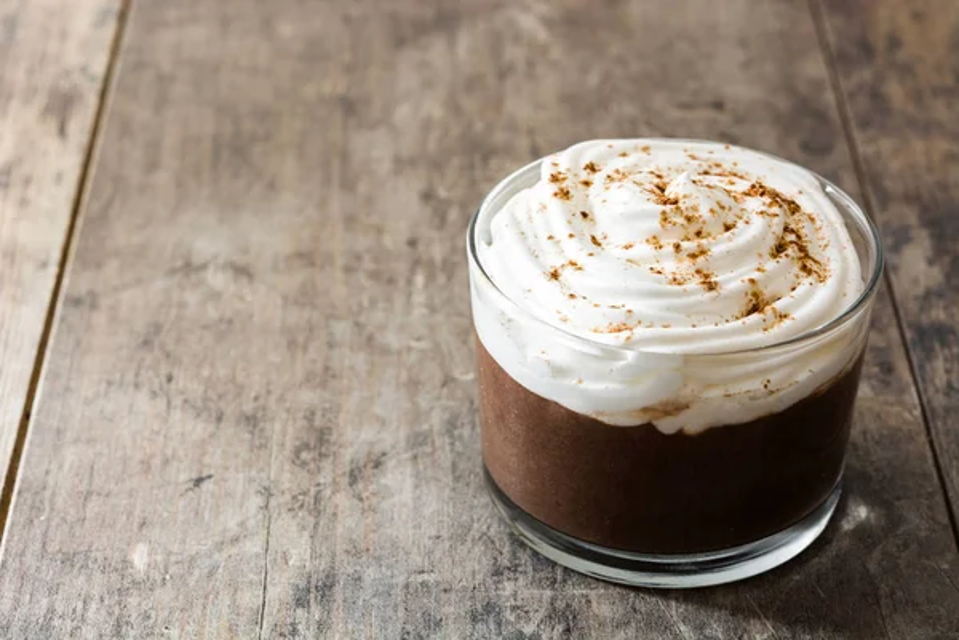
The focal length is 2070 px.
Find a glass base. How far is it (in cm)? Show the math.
Position in the image: (665, 565)
Edge pixels: (512, 527), (803, 549)
Apparent size = √((803 − 512)² + (549 − 527)²) = 292 px
Physical size ≈ 6.3 cm
Distance = focal length × physical size ÷ apparent size = 2070 × 6.3 ÷ 292 = 44.7 cm
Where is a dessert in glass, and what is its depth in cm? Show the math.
Position in the image: (667, 354)
Edge pixels: (660, 584), (673, 140)
Apparent size = √((673 − 660)² + (584 − 140)²) = 444 px
Physical size ≈ 9.2 cm
Distance = focal length × physical size ÷ apparent size = 2070 × 9.2 ÷ 444 = 42.9 cm
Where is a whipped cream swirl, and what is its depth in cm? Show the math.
Position in the image: (668, 284)
Edge pixels: (473, 277), (860, 287)
Apparent size = √((860 − 473)² + (287 − 277)²) = 387 px
Physical size ≈ 7.9 cm
Distance = focal length × physical size ÷ apparent size = 2070 × 7.9 ÷ 387 = 42.3 cm
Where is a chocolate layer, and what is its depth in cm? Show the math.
Position in the image: (662, 469)
Edge pixels: (483, 456), (841, 472)
Apparent size = √((841 − 483)² + (472 − 456)²) = 358 px
Physical size ≈ 7.5 cm
Distance = focal length × physical size ÷ apparent size = 2070 × 7.5 ÷ 358 = 43.4 cm
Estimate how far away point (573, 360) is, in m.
0.41
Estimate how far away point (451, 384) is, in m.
0.51
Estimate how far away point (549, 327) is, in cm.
41.4
